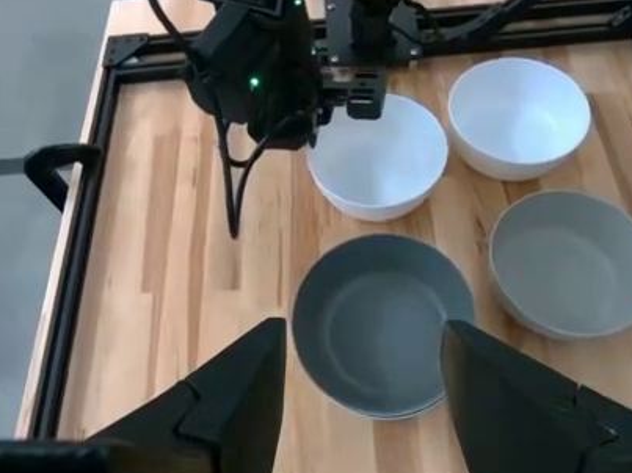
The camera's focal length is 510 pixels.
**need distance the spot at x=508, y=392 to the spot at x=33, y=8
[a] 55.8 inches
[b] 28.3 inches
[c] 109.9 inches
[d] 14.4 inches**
[c] 109.9 inches

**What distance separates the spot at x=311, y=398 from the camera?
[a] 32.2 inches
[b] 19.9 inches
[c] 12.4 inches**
[b] 19.9 inches

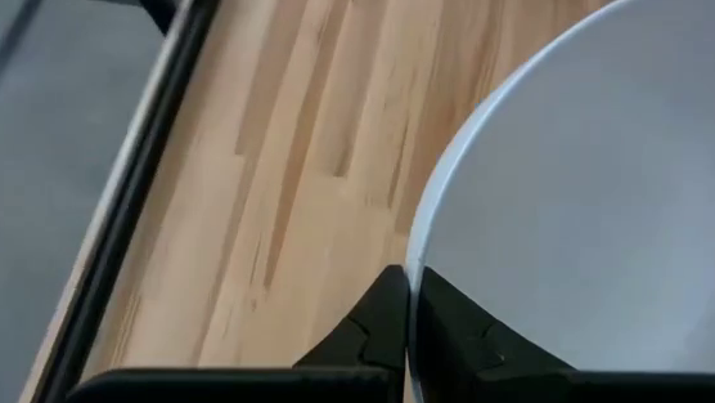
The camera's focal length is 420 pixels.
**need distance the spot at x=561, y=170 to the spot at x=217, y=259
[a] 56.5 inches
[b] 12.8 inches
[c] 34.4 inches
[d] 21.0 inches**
[b] 12.8 inches

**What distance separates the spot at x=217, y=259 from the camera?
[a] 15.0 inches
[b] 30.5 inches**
[a] 15.0 inches

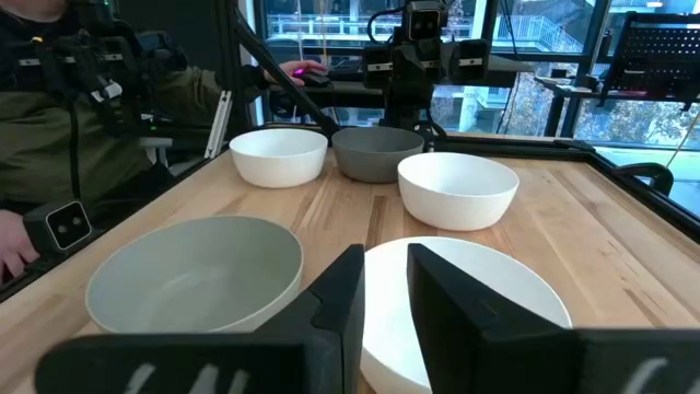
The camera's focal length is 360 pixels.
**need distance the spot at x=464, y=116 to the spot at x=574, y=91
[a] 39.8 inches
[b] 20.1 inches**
[a] 39.8 inches

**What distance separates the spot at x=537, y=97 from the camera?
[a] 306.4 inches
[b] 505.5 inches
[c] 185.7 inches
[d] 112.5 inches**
[d] 112.5 inches

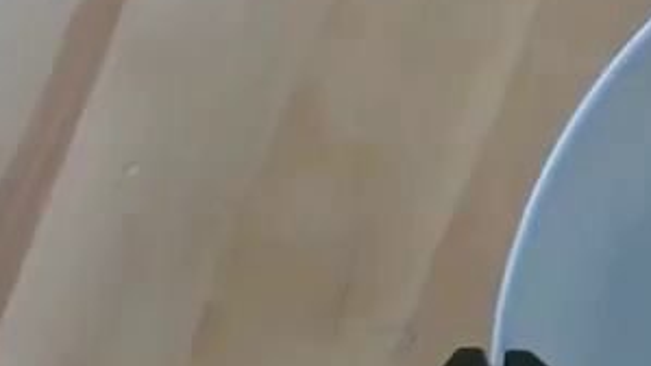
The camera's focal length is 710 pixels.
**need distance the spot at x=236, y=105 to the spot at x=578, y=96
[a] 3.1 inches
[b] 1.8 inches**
[a] 3.1 inches

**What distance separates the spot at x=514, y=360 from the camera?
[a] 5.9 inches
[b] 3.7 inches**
[b] 3.7 inches

